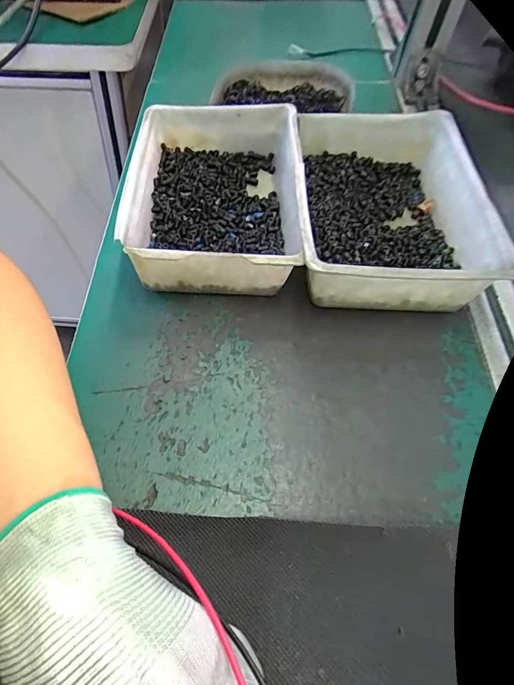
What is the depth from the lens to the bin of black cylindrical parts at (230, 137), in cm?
35.9
